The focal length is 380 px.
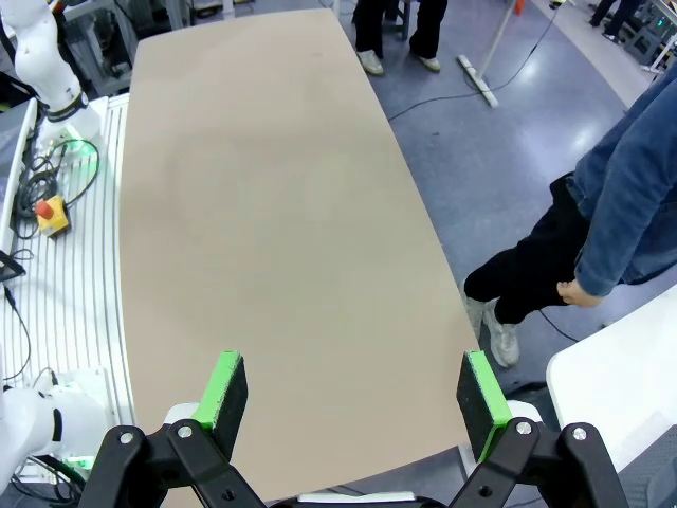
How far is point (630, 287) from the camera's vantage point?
1731mm

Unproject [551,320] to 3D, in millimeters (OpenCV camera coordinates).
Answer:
(1007, 272, 1631)

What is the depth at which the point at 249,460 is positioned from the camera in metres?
0.535

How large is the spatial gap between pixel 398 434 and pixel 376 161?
52.6cm

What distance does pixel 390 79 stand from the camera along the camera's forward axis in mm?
2157

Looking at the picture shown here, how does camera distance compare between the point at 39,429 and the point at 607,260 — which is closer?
the point at 39,429

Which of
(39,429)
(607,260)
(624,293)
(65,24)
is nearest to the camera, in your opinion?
(39,429)

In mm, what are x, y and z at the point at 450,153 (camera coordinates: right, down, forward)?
(589, -586, 1954)

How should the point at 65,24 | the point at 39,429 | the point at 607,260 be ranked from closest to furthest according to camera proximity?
the point at 39,429 < the point at 607,260 < the point at 65,24

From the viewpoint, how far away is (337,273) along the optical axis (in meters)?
0.671

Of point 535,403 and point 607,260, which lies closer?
point 607,260

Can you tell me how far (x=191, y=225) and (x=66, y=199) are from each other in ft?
1.608

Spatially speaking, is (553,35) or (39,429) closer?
(39,429)

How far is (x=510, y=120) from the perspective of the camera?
211.6 cm

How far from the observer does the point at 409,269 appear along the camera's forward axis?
0.687m

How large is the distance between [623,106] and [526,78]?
1034 millimetres

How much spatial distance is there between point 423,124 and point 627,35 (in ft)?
12.021

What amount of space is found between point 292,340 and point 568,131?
2.426 m

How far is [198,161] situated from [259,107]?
0.194 metres

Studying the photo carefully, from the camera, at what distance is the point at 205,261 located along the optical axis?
0.658 meters

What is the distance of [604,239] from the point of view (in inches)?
23.06

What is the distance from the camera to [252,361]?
59.9 centimetres

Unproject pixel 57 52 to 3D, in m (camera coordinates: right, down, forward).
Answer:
(-0.664, -0.495, 0.624)
